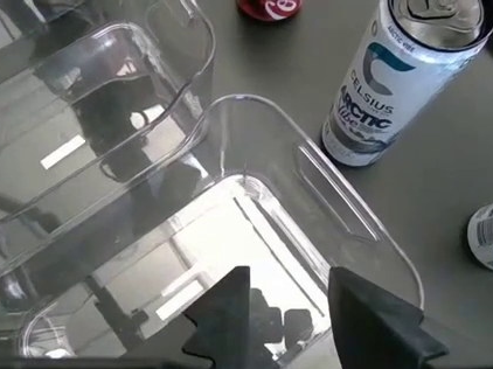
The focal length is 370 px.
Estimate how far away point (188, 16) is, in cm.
25.0
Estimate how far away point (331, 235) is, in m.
0.304
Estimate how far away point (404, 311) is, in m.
0.073
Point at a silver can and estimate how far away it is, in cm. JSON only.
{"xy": [425, 36], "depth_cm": 17.6}
